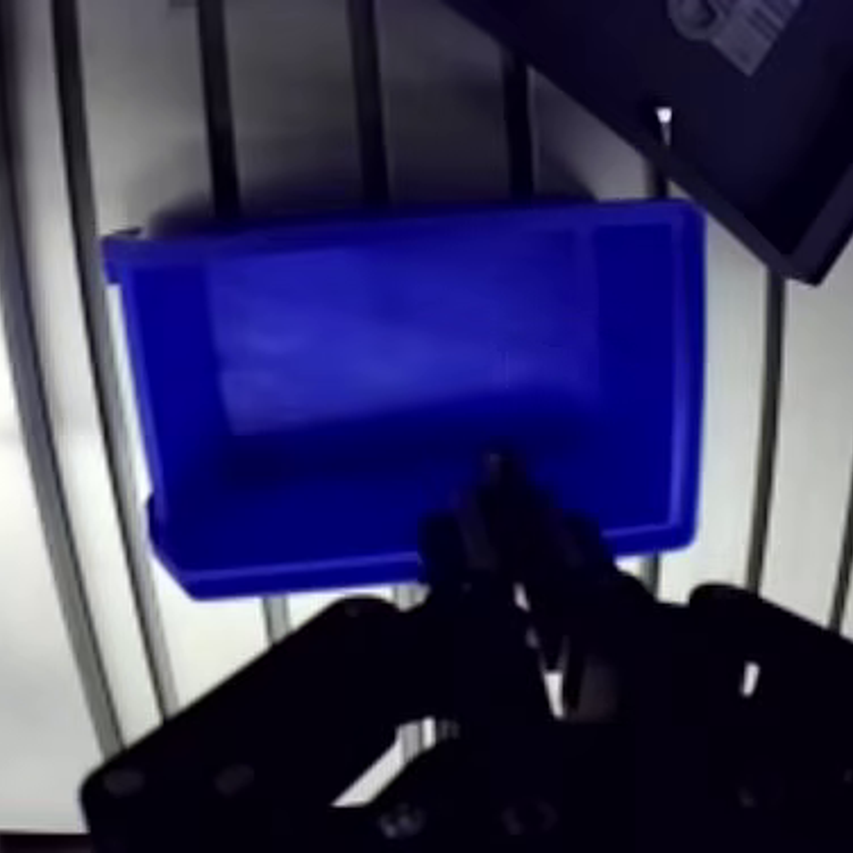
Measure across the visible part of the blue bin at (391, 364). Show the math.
Actual size ≈ 17.1 cm
Edge pixels: (140, 421), (703, 367)
Size in pixels = √((703 − 140)² + (421 − 367)²) = 566 px
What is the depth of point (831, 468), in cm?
32.5
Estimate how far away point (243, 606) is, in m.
0.330
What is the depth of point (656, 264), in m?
0.239
